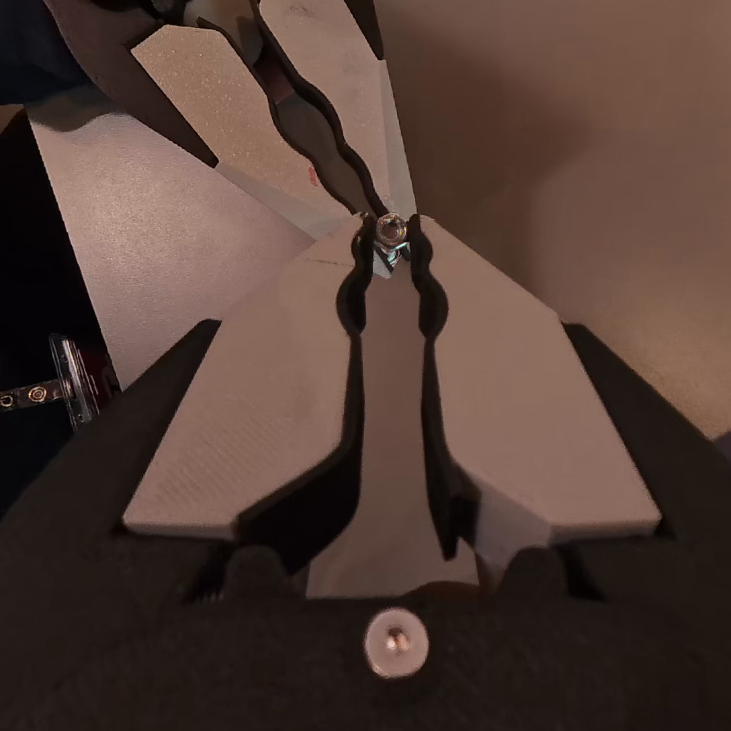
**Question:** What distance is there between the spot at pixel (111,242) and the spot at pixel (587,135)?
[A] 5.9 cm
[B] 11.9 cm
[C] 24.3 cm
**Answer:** C

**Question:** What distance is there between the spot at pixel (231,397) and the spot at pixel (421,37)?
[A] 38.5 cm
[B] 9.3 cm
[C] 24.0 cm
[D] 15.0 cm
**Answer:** C

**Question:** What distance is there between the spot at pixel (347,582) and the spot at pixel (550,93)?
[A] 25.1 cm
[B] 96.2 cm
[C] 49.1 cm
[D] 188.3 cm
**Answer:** A

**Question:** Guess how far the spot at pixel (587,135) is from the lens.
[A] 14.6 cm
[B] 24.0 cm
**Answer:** B

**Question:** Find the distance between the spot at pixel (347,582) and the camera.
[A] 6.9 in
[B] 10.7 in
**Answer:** B

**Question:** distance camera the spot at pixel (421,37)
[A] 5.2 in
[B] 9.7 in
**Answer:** B

